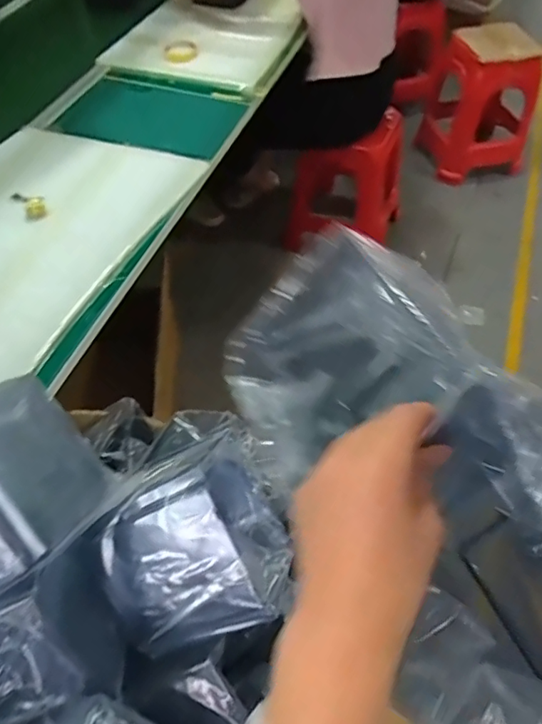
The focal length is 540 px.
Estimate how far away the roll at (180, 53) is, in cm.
139.5
